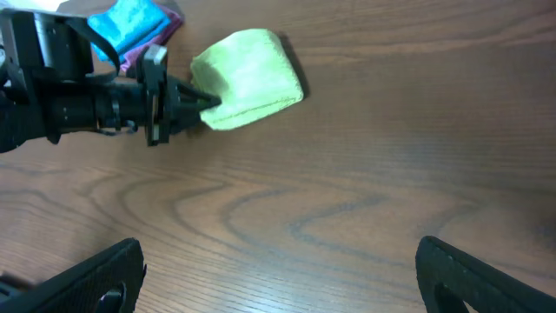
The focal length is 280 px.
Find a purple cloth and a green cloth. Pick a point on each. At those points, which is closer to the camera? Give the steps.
Purple cloth: pixel (175, 22), depth: about 55.3 cm
Green cloth: pixel (241, 70), depth: about 38.9 cm
Depths: 38.9 < 55.3
Closer to the camera: green cloth
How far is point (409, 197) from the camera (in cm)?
28.7
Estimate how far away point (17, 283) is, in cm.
48.6
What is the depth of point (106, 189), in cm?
47.8
